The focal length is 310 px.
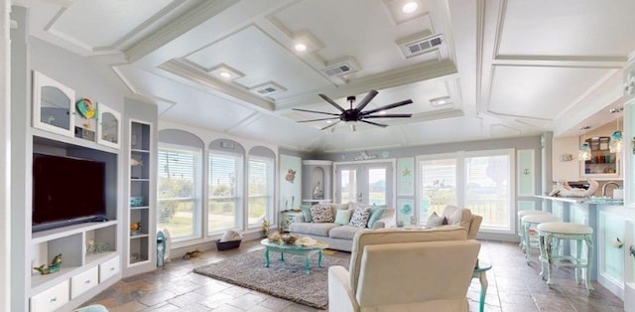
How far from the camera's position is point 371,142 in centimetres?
817

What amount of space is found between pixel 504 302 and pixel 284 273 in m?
2.69

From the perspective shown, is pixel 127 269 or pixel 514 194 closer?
pixel 127 269

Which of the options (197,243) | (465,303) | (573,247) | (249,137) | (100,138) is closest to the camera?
(465,303)

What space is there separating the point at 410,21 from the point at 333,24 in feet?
2.20

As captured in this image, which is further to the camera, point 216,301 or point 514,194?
point 514,194

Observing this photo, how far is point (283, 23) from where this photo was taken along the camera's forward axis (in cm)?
279

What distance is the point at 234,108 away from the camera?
5484mm

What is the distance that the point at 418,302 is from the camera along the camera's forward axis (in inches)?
91.9

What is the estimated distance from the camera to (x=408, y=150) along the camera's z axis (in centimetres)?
792

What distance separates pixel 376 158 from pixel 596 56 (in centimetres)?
564

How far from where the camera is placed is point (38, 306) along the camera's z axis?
2.69m

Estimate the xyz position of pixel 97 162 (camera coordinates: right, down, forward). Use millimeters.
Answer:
(-2736, 80, 3873)

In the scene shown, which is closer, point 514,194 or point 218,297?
point 218,297

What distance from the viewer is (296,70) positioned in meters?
3.85

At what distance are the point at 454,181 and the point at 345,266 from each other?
395 cm

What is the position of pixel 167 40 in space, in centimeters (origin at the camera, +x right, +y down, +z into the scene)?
(-136, -104, 281)

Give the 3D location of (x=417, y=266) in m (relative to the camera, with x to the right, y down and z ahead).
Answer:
(0.71, 0.79, 2.23)

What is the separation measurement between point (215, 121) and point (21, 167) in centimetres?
351

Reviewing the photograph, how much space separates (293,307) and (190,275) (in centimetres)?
185

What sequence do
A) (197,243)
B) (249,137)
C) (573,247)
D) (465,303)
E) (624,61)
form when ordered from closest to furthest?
(465,303) < (624,61) < (573,247) < (197,243) < (249,137)

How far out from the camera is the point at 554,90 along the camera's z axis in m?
3.94

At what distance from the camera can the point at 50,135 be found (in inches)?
112
